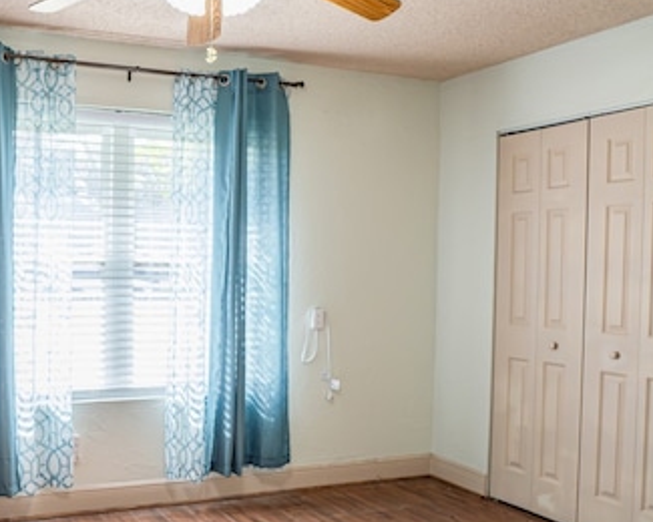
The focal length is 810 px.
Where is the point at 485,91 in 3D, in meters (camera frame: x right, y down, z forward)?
(0.92, -1.00, 4.93)

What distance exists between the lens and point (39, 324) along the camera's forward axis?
3959 mm

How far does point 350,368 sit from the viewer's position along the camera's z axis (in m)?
4.99

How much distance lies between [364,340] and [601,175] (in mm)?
1691

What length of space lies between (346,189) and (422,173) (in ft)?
1.90

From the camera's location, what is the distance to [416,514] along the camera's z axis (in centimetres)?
440

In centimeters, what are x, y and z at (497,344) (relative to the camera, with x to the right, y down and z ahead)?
(98, 49, 482)

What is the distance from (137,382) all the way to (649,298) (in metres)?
2.59

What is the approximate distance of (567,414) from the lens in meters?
4.31

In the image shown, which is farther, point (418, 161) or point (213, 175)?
point (418, 161)

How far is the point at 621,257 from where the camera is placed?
4040 mm

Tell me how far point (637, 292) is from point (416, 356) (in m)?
1.63

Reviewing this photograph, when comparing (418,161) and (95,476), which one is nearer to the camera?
(95,476)

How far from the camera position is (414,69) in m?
4.95

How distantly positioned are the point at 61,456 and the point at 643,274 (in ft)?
9.74

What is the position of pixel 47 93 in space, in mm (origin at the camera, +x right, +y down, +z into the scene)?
(-1415, -849, 4031)

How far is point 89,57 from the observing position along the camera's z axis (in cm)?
421

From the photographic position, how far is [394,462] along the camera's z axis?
16.8 feet

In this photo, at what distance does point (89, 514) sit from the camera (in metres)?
4.14

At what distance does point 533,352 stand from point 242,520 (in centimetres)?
182
